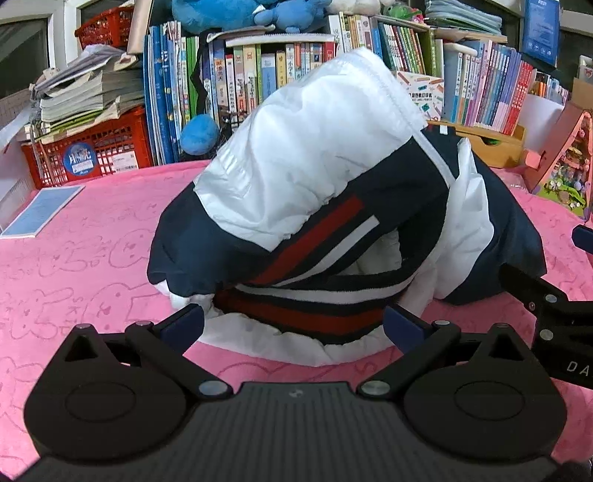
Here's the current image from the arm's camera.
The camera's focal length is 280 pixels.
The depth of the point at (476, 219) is 216 millimetres.
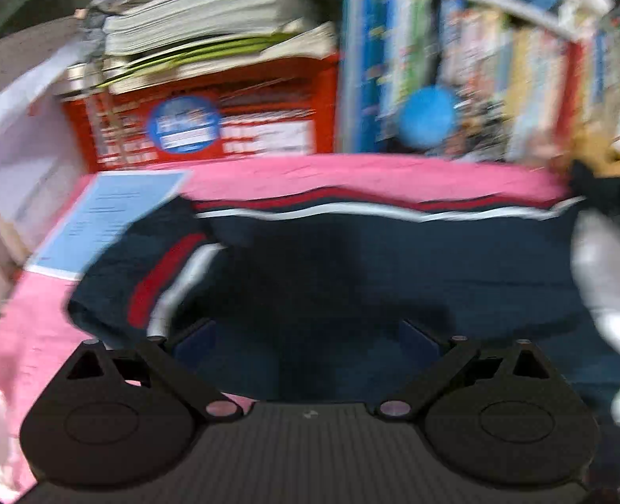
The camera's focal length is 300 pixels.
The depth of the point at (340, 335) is 168 millimetres.
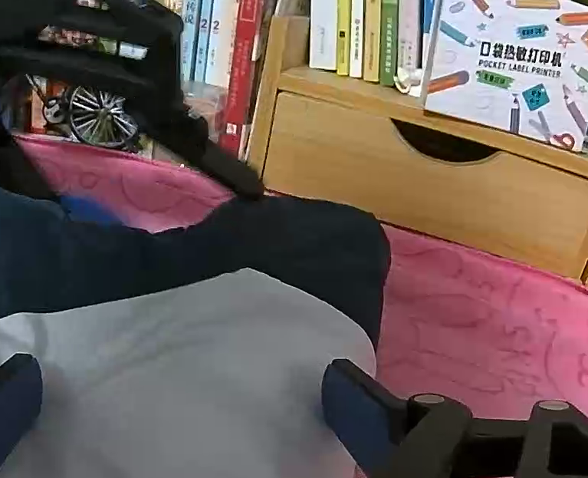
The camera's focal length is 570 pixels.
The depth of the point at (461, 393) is 236 millimetres.
